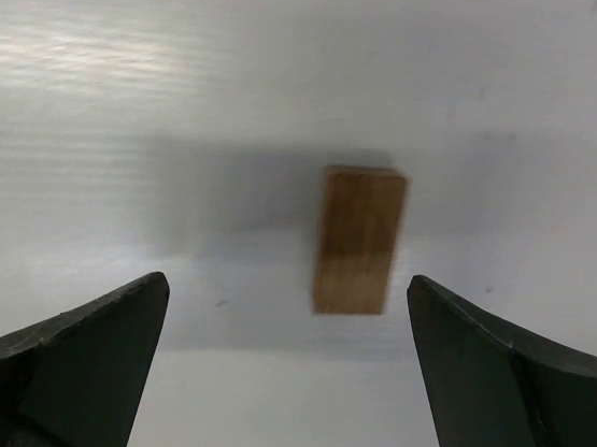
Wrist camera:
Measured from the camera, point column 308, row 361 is 195 mm away.
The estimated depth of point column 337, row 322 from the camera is 189 mm.
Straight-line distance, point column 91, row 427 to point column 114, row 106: 102 mm.
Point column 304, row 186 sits 165 mm from the camera.
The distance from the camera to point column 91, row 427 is 99 mm.
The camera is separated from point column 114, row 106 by 147 mm.
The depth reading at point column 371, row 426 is 214 mm.
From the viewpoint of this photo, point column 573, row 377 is 60 mm away.
